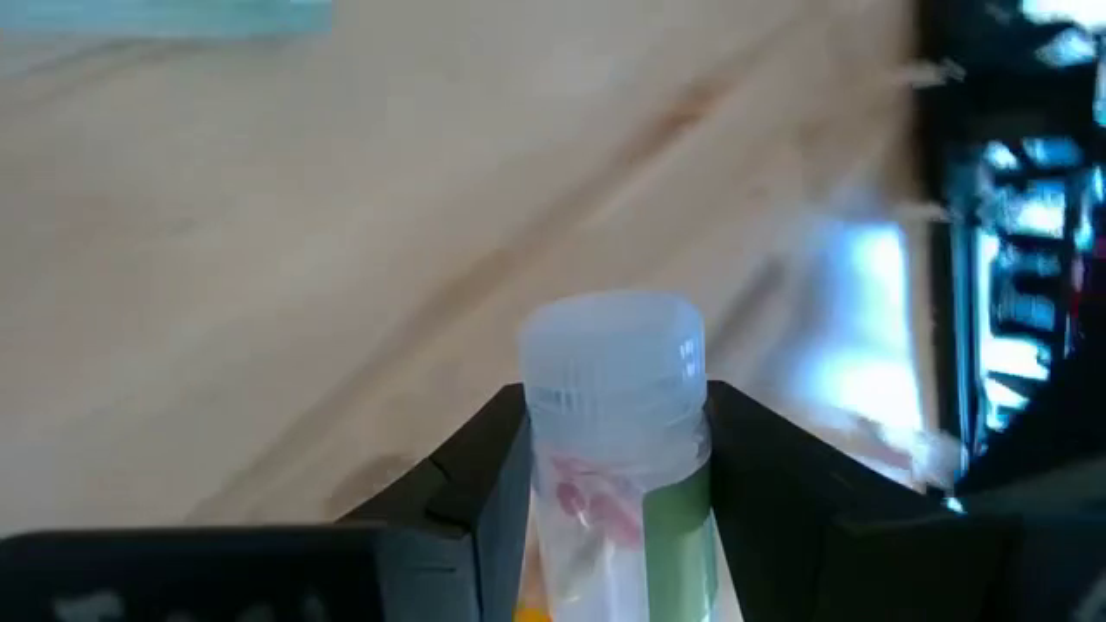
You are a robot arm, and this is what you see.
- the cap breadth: 0.028m
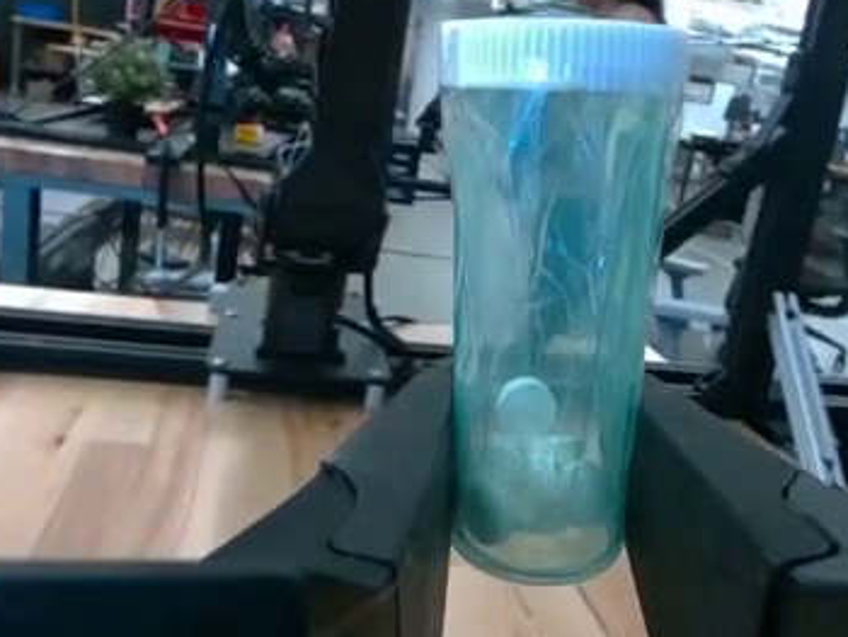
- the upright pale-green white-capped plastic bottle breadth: 0.022m
